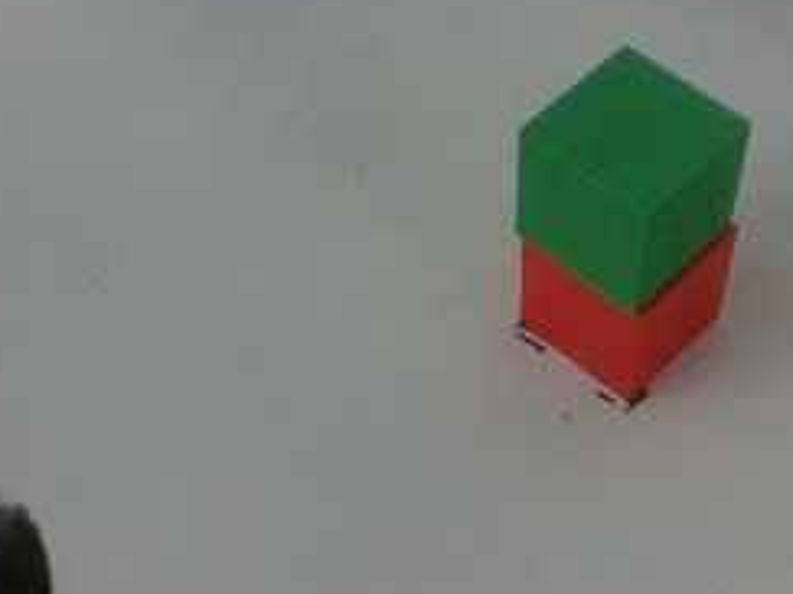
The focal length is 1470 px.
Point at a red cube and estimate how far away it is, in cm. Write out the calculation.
Location: (621, 344)
Endpoints: (523, 325), (718, 310)
Size in the image = √((718 − 523)² + (325 − 310)²) = 196 px
True size ≈ 6.6 cm
Distance from the camera = focal length × true size / size in the image = 1470 × 6.6 / 196 = 49.5 cm
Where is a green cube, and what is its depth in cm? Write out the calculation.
Location: (634, 148)
Endpoints: (563, 263), (691, 85)
Size in the image = √((691 − 563)² + (263 − 85)²) = 219 px
True size ≈ 6.7 cm
Distance from the camera = focal length × true size / size in the image = 1470 × 6.7 / 219 = 45.0 cm
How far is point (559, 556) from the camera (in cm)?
45.8
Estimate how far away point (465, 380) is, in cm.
49.9
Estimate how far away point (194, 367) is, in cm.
50.5
